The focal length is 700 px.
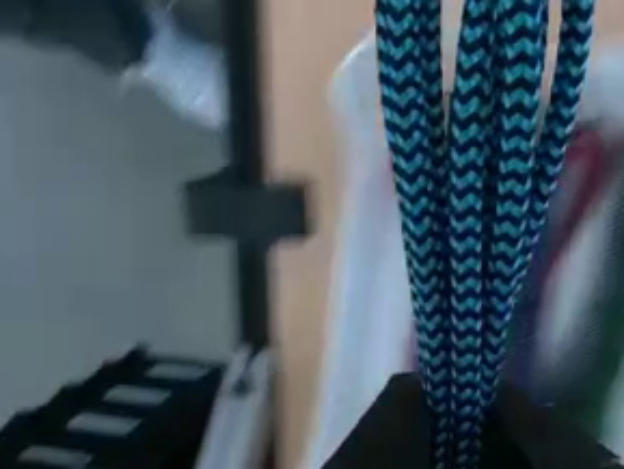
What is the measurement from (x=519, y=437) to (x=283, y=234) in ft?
0.77

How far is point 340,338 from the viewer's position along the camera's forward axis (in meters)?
0.31

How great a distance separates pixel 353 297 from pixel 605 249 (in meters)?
0.11

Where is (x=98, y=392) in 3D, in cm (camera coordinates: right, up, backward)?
(-15.0, -11.2, -50.6)

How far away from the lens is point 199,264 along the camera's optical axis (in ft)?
4.17

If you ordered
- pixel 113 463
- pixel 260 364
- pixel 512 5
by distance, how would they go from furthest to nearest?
pixel 113 463, pixel 260 364, pixel 512 5

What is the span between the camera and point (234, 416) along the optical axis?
322mm

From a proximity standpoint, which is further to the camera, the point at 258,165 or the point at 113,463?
the point at 113,463

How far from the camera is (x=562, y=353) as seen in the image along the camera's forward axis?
0.28 metres

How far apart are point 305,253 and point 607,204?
12.9cm

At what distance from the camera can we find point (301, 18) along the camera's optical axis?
0.945 feet

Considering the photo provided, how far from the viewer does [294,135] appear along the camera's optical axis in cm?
30.1

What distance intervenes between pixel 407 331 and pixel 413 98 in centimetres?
23.7

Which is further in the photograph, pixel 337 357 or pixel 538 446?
pixel 337 357

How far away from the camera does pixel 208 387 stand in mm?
505

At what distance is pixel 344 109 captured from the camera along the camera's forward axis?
0.29 meters

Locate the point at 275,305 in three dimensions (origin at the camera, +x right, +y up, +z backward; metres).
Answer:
(-0.016, -0.033, -0.324)
